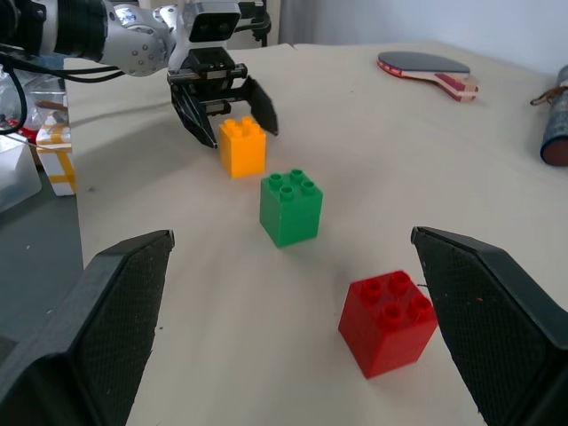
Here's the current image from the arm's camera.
Judging from the image, how far is the point at (305, 362) from the point at (104, 50)? In inches, please. Reply in plain English.

Approximately 12.5 inches.

Along the viewing direction, how far away is the point at (104, 50)? In inches, please. Reply in plain English.

Somewhere near 12.6 inches.

Depth order question: does the point at (505, 281) come after the point at (351, 186) going away from the camera? Write 1 for yes and 0 for no.

0

Distance, the point at (351, 186) to the point at (109, 232)? In inches, please. Reply in plain English.

It's about 7.6 inches.

Work out how far the point at (367, 351) is from the point at (189, 409). In inches, please. Reply in plain English.

3.3 inches

